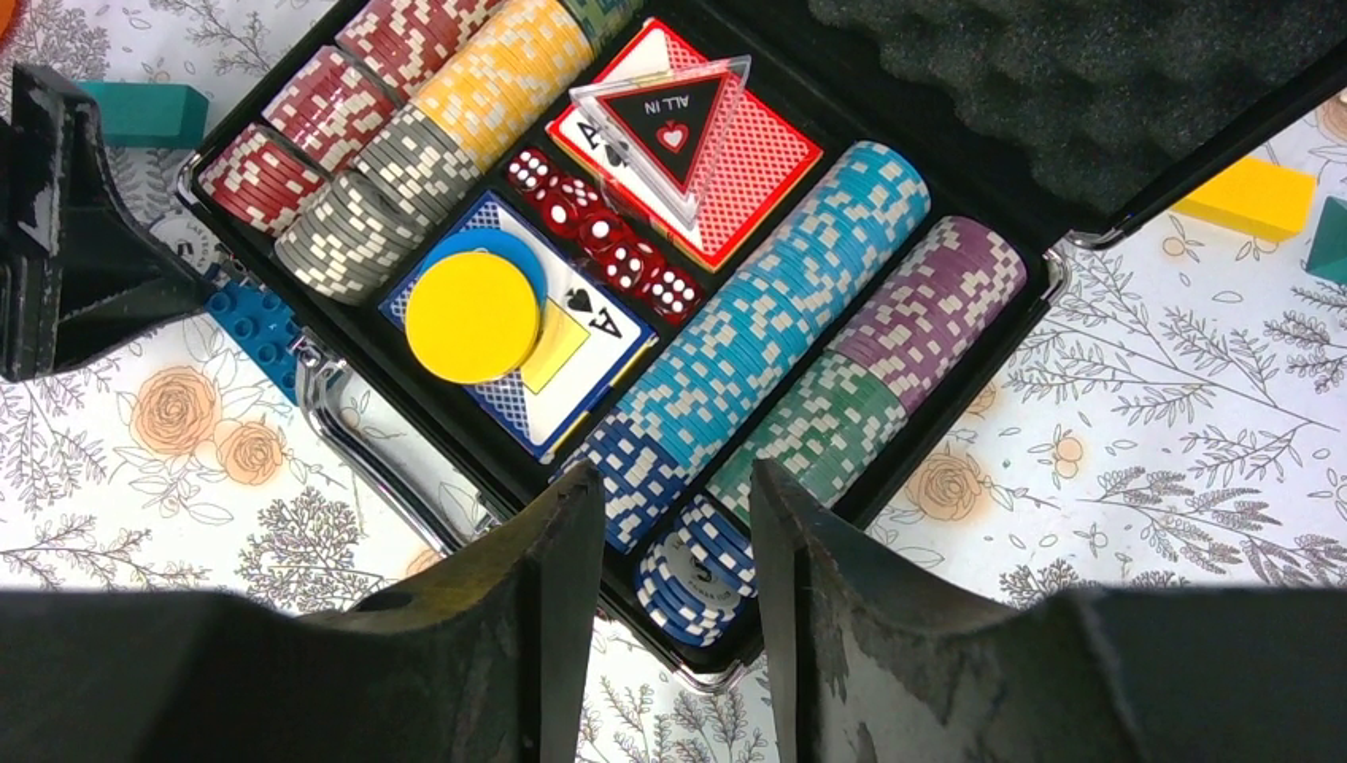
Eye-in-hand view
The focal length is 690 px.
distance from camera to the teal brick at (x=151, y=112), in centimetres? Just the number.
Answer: 30.5
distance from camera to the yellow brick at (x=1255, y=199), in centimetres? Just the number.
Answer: 27.6
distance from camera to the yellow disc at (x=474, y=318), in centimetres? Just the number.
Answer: 25.5
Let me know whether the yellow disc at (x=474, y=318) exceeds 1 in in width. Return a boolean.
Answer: True
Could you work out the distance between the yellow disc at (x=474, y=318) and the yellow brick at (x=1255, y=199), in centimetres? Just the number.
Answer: 31.5
